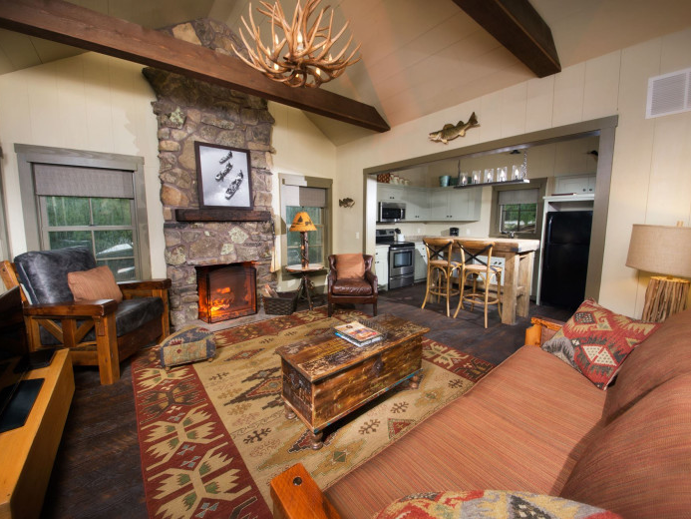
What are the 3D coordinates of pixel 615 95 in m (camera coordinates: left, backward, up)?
(-2.23, -2.42, 1.36)

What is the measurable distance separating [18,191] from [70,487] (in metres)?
2.97

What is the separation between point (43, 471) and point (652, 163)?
4222mm

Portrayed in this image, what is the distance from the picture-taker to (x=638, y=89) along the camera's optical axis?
2316mm

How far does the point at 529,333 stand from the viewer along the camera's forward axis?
86.1 inches

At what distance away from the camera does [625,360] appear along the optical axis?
4.92ft

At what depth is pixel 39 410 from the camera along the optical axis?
1344mm

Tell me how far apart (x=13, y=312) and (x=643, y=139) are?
447 cm

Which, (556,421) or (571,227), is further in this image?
(571,227)

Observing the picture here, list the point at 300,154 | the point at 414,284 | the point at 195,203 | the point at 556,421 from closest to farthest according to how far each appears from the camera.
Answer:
the point at 556,421, the point at 195,203, the point at 300,154, the point at 414,284

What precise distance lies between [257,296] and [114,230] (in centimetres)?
189

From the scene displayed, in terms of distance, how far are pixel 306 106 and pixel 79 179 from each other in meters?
2.63

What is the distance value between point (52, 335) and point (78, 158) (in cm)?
191

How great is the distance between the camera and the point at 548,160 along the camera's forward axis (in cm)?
468

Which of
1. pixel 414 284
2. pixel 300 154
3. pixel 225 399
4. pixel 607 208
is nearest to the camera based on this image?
pixel 225 399

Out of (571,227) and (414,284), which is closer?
(571,227)

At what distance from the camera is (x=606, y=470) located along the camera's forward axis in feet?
2.41

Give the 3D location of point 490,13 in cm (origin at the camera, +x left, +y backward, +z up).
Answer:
(-101, -204, 173)

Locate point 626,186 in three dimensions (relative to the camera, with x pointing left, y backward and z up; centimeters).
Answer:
(-232, -243, 61)

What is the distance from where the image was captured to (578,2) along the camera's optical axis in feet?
7.33

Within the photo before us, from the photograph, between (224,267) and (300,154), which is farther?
(300,154)

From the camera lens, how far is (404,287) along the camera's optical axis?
5636 millimetres

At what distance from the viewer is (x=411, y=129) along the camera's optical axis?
3987mm
